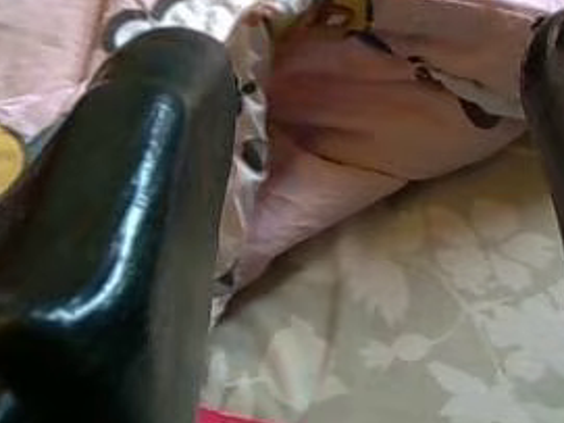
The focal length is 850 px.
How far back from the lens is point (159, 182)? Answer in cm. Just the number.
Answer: 6.7
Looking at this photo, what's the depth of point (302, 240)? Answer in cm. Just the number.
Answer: 48.5
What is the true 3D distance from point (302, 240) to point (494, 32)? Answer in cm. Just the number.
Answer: 16.5
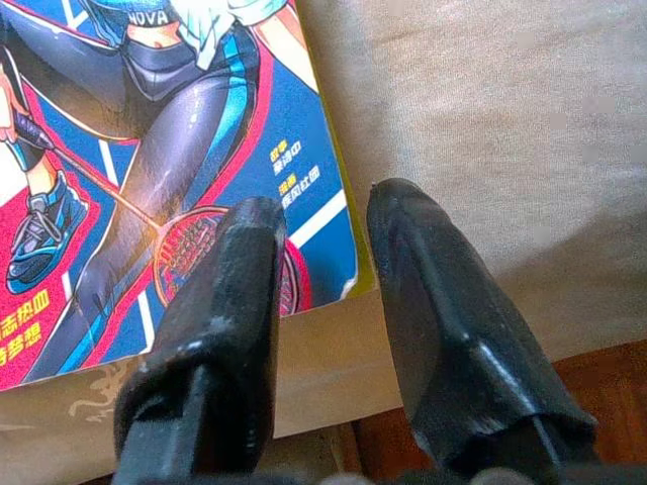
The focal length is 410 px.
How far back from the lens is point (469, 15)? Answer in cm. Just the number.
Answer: 12.1
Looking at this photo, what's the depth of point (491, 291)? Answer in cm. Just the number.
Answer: 6.3
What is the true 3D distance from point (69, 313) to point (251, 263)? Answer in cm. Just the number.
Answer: 10.2
